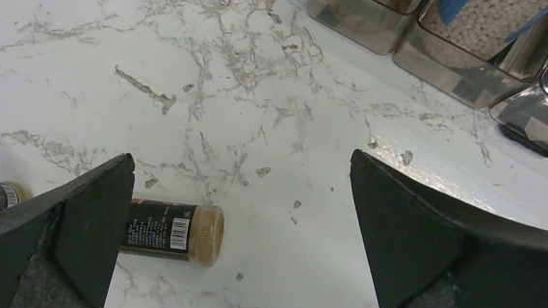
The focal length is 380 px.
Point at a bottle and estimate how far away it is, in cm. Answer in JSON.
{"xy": [169, 230], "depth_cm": 23.9}
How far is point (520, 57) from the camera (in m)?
0.280
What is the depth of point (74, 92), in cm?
31.4
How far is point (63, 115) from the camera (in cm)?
30.9
